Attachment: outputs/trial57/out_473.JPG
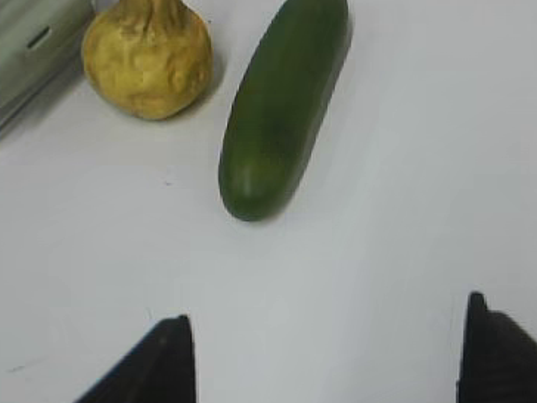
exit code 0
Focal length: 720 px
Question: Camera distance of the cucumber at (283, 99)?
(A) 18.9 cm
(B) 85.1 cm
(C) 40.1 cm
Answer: C

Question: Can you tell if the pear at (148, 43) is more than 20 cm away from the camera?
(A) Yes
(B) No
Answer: A

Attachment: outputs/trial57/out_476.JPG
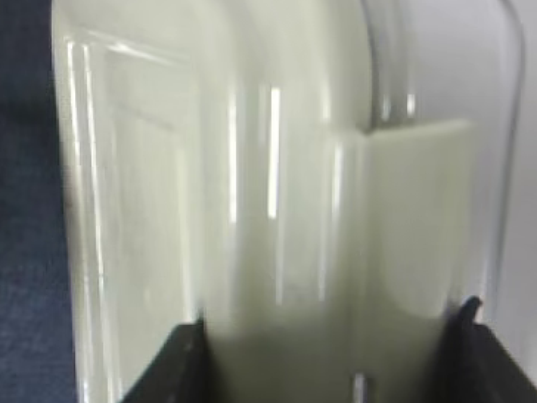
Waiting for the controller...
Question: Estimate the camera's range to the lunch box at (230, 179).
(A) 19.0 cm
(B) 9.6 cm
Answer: B

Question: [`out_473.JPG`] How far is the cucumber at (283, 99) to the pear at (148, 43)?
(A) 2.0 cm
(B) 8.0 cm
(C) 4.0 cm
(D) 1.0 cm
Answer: B

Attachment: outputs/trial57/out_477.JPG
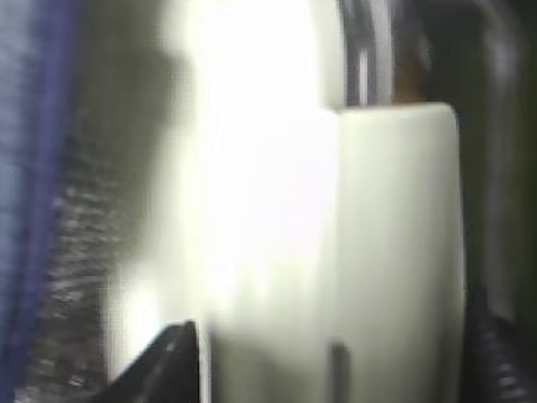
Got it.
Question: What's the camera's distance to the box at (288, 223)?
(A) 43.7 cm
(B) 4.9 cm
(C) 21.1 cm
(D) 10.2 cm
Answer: D

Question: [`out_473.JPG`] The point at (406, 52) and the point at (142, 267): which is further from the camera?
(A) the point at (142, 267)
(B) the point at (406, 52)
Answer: B

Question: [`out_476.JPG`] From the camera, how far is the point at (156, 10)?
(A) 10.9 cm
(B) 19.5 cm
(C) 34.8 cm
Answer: A

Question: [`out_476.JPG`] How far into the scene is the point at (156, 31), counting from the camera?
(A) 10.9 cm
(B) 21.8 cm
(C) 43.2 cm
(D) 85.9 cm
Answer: A

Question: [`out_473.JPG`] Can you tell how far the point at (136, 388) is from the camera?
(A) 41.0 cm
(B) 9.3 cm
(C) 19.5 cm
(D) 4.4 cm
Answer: B

